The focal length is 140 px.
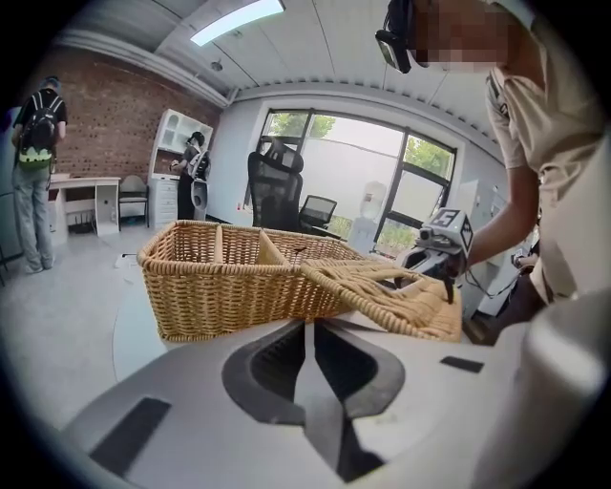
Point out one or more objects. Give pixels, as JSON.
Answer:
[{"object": "box", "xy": [230, 278]}]

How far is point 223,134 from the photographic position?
232.6 centimetres

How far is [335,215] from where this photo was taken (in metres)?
2.429

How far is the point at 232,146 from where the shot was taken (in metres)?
2.332

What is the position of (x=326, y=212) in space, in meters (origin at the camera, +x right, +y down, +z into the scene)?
(0.279, -0.467, 1.998)

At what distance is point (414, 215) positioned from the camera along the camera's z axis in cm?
202.5

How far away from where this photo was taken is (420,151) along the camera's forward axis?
1.766 metres

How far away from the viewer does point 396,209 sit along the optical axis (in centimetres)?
209.5

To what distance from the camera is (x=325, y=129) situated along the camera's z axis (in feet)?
7.013

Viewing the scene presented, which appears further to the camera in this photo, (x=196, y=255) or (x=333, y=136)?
(x=333, y=136)

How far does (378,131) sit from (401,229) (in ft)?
5.625

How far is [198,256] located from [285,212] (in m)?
0.889

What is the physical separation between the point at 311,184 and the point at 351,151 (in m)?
0.900

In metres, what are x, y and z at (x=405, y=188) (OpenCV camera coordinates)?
(1.587, -0.922, 1.982)

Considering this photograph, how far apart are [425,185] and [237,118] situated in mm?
3720

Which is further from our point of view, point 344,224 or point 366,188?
point 344,224

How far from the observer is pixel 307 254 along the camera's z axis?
298 millimetres
